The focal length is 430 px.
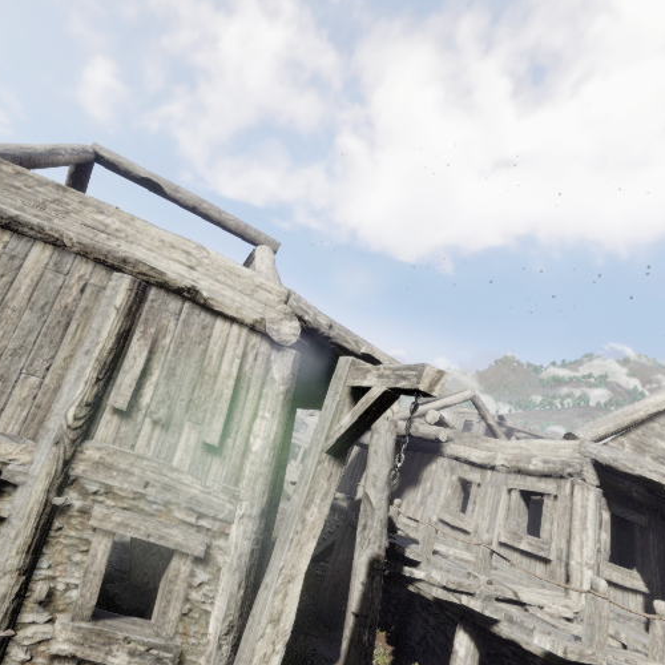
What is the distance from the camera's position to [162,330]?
223 inches

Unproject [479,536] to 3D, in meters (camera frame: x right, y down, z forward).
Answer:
(3.58, 4.96, 10.65)

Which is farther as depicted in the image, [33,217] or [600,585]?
[600,585]

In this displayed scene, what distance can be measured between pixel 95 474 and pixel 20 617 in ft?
4.82

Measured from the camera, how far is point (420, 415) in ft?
61.2

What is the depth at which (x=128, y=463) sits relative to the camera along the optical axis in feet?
17.0

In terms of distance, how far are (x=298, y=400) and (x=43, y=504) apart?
5837 millimetres

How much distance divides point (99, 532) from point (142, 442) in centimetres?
105

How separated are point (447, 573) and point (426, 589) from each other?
42.1 inches

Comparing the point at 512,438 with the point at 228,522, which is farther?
the point at 512,438

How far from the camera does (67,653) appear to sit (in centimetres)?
459

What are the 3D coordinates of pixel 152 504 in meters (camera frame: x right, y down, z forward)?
(-2.20, 2.09, 5.25)

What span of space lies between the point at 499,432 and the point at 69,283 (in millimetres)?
19172

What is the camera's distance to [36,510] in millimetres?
4642

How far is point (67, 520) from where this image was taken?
485 cm

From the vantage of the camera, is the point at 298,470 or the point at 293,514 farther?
the point at 298,470

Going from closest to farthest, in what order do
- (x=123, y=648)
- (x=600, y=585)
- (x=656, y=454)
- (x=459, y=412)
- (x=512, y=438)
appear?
(x=123, y=648), (x=600, y=585), (x=656, y=454), (x=512, y=438), (x=459, y=412)

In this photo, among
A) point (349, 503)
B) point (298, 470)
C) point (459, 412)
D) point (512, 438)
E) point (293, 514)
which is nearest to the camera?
point (293, 514)

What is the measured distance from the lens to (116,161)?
10125mm

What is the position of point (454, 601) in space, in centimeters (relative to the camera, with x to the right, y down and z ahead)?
(193, 427, 698)

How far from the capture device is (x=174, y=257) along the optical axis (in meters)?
5.89

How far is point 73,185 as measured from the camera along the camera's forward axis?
10384 millimetres

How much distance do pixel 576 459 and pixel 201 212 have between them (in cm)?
1041
